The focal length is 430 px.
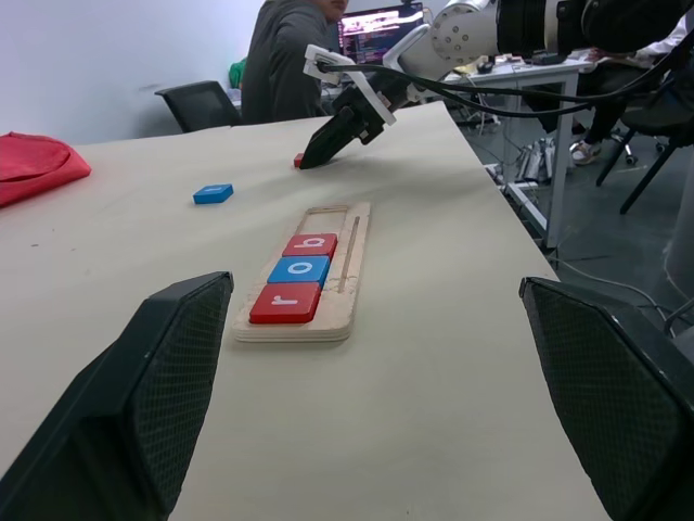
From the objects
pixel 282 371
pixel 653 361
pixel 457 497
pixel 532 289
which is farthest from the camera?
pixel 282 371

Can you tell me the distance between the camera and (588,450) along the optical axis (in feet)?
0.246

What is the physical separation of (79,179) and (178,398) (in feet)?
2.308

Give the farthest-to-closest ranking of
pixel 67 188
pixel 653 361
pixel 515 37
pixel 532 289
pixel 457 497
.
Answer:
pixel 67 188 → pixel 515 37 → pixel 457 497 → pixel 532 289 → pixel 653 361

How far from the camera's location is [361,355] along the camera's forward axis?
0.216 metres

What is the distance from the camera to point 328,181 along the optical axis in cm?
47.9

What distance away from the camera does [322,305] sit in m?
0.235

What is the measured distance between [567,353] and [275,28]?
3.431 feet

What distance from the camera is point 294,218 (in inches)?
15.53

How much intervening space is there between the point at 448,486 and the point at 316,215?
0.828 feet

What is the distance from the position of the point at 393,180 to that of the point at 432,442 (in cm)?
33.6

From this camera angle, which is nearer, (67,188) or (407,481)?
(407,481)

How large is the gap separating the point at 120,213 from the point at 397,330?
1.211 ft

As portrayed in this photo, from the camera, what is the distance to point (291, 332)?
0.223 meters

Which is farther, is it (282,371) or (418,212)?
(418,212)

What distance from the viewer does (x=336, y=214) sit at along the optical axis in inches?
14.06

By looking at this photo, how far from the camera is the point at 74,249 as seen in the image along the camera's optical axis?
38.5 cm

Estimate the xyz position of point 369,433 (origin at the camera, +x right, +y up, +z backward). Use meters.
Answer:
(0.008, -0.069, -0.170)

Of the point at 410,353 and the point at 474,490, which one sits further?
the point at 410,353

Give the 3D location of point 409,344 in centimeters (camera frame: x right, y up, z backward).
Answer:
(3.1, -4.4, -22.1)

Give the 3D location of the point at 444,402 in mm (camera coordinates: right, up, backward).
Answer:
(40, -60, -180)

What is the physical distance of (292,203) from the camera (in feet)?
1.408

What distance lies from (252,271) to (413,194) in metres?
0.183
